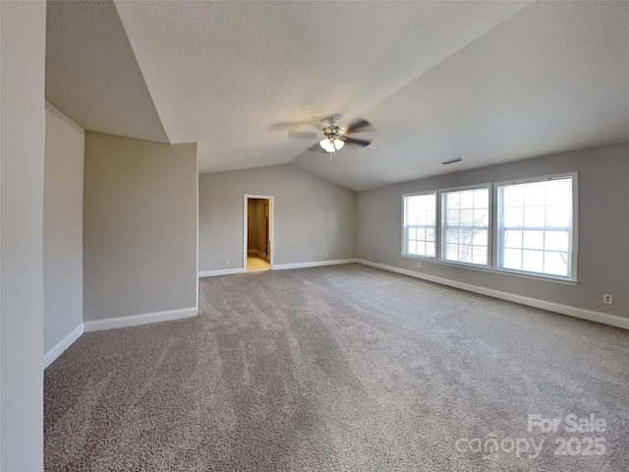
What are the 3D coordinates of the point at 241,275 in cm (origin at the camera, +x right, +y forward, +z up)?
(-171, 580, -93)

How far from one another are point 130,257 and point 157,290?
51cm

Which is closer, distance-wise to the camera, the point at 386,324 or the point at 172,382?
the point at 172,382

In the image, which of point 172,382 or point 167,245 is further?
point 167,245

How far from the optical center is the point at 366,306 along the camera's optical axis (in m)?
3.75

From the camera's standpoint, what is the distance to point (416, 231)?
19.1 ft

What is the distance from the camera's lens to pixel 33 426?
0.78 meters

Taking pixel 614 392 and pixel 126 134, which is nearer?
pixel 614 392

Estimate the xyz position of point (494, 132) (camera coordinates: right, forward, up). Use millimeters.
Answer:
(2322, 3209, 1335)

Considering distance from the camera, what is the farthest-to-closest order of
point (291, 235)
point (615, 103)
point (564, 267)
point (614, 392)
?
point (291, 235) > point (564, 267) > point (615, 103) > point (614, 392)

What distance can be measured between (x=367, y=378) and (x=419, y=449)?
0.66 m

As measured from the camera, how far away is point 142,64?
1623 millimetres

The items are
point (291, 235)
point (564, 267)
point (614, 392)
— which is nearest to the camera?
point (614, 392)

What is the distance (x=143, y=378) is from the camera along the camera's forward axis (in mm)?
2008

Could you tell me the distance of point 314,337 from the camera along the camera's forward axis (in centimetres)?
273

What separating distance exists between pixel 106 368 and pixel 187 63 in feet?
8.28

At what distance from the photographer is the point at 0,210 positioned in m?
0.65

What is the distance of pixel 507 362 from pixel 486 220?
2813 mm

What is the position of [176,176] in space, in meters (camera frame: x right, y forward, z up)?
(-1.75, 3.16, 0.75)

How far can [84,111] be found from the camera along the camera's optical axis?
2232 mm

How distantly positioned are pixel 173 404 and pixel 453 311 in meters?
3.46

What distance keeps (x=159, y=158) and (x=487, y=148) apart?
451 centimetres

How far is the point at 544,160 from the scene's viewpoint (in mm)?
3582
